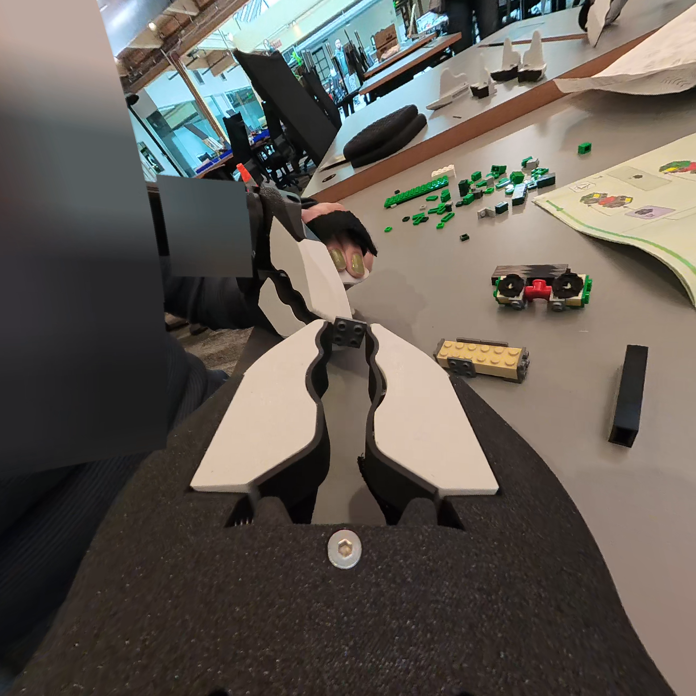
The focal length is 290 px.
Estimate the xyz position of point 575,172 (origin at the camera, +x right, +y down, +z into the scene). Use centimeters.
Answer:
(23.6, -18.3, 30.3)

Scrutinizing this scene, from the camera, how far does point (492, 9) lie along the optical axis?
2468mm

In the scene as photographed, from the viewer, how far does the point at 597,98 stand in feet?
1.31

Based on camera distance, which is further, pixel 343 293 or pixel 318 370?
pixel 343 293

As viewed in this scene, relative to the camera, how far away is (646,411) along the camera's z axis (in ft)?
0.45

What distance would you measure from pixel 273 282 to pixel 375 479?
150 mm

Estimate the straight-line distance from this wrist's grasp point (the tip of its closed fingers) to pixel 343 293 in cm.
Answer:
1.9

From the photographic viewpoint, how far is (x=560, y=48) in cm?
57.1

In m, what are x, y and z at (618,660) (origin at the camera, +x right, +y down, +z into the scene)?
(0.038, 0.044, 0.041)

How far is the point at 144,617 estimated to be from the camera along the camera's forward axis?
0.04 meters

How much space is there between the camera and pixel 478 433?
75 millimetres

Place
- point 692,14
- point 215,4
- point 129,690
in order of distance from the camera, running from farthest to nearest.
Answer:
point 215,4 → point 692,14 → point 129,690

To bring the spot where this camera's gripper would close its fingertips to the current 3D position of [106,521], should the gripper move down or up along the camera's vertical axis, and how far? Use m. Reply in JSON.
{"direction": "down", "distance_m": 0.044}

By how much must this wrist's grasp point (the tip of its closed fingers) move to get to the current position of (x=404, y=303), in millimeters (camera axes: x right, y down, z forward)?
(52, -32, 131)

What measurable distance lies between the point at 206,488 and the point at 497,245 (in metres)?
0.30

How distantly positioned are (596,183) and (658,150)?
0.195ft

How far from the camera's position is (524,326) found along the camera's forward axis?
0.658 ft

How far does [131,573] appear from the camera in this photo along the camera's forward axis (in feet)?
0.16

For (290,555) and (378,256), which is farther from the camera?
(378,256)

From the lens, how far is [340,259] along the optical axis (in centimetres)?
17.8

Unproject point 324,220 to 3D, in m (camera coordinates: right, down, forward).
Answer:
(-0.014, -0.076, 0.174)

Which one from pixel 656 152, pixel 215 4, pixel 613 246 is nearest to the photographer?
pixel 613 246

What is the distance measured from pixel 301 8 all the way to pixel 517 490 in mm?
7280

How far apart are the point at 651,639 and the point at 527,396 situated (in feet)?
0.32

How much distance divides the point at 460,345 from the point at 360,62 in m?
4.31

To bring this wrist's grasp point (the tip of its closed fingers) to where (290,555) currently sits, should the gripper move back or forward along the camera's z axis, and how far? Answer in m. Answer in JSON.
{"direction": "back", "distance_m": 0.095}

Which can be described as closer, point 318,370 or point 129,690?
point 129,690
